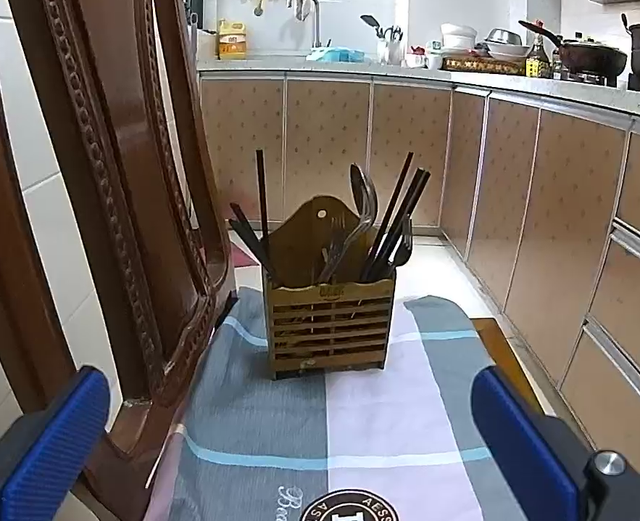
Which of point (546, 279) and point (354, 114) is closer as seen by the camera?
point (546, 279)

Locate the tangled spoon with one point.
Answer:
[364, 206]

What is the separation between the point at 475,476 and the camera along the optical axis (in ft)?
1.204

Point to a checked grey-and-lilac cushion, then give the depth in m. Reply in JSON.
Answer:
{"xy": [361, 434], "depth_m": 0.433}

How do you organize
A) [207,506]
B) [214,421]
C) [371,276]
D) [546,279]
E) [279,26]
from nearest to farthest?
[207,506], [214,421], [371,276], [546,279], [279,26]

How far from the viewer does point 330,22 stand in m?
2.118

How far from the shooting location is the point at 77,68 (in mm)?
259

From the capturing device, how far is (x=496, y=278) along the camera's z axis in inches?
57.49

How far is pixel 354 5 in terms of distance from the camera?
6.807 ft

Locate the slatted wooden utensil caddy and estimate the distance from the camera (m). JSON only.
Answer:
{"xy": [331, 322], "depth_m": 0.492}

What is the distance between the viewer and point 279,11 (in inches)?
82.94

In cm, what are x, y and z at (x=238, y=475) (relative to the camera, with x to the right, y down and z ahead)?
(-7.3, 20.1, 37.8)

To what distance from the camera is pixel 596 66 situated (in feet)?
3.834

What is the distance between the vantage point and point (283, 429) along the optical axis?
440 mm

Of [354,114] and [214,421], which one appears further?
[354,114]

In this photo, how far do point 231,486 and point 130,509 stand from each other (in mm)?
118

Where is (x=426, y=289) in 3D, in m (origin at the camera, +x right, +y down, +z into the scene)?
(0.404, 0.109, 1.660)

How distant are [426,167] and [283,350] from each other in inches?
65.53

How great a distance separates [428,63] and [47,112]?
1.903 m

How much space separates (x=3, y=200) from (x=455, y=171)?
1871 mm
